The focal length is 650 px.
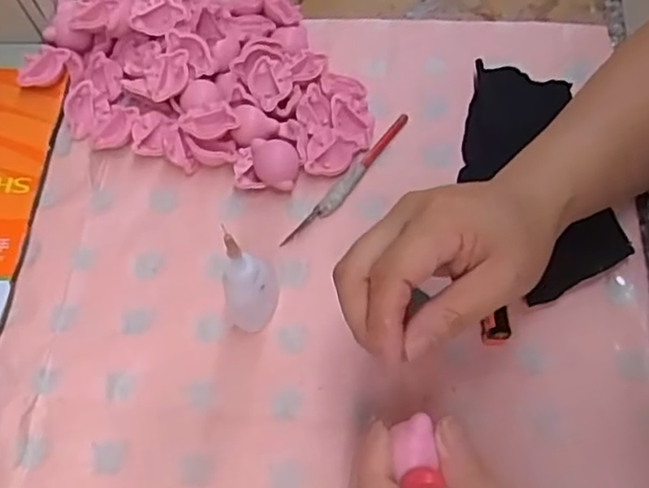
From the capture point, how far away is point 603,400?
35.1cm

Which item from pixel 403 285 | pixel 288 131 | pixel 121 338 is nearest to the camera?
pixel 403 285

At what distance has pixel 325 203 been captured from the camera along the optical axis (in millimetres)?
403

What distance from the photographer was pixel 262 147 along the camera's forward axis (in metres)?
0.407

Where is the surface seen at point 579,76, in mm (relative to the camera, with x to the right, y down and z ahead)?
(173, -114, 441)

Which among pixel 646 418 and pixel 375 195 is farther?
pixel 375 195

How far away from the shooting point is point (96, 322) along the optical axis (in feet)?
1.260

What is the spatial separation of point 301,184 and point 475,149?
115 millimetres

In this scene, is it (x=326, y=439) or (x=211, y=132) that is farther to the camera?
(x=211, y=132)

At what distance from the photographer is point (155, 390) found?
0.367 meters

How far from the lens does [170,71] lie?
42.2 centimetres

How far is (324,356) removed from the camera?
0.363 m

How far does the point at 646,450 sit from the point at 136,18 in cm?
39.9

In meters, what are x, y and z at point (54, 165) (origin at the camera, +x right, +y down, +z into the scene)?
(-0.180, -0.052, 0.432)

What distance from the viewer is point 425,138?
1.411 feet

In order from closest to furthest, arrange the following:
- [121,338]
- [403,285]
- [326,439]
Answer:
[403,285]
[326,439]
[121,338]

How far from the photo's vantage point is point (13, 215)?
40.3cm

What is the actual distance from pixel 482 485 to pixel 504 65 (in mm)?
290

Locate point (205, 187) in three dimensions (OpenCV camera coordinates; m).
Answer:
(-0.076, -0.036, 0.418)

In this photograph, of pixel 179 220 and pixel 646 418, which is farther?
pixel 179 220

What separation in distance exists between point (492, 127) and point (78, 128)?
0.908ft

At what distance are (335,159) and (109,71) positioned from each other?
0.169 m

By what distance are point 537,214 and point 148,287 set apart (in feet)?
0.750
